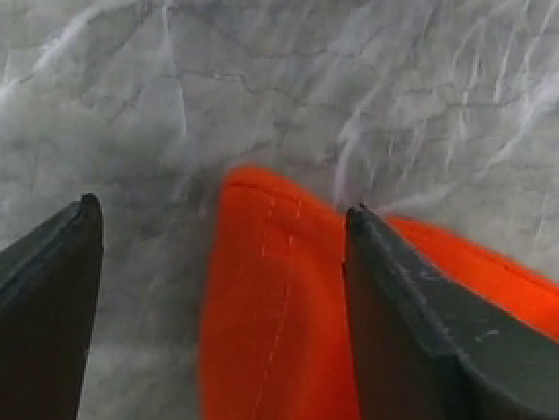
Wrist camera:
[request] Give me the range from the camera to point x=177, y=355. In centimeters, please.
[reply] 17.8 cm
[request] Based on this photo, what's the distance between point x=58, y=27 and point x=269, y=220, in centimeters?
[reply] 5.8 cm
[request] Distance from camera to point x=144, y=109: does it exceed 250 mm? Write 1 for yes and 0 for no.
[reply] 0
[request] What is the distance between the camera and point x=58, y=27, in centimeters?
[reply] 15.4 cm
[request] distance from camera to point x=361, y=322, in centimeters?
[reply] 13.2 cm
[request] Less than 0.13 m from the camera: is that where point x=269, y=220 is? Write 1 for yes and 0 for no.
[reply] 0
